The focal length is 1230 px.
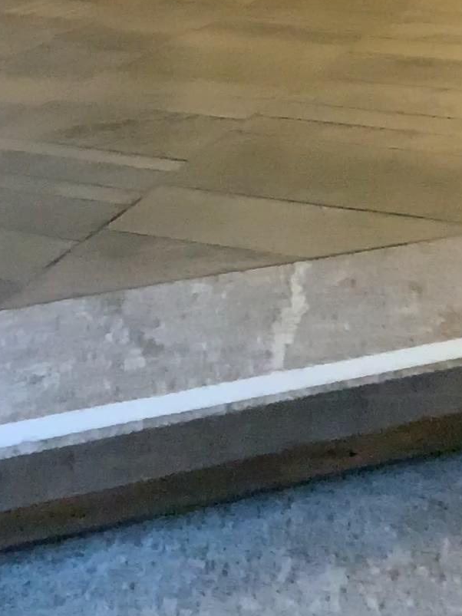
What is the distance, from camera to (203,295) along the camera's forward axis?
1.72m

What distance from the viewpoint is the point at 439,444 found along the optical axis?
161 centimetres

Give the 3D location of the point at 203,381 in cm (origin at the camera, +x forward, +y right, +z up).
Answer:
(151, -3, -9)

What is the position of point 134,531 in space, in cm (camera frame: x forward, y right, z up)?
(149, -11, -26)

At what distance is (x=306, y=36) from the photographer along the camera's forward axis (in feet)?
9.85

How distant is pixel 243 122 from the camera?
7.84 feet

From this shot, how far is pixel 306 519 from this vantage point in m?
1.50

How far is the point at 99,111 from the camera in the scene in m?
2.49

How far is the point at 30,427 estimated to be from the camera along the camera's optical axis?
142cm

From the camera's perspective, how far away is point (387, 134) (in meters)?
2.30

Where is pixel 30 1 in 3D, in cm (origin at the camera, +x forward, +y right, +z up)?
(344, -57, 86)

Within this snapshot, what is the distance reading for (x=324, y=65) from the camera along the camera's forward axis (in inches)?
108
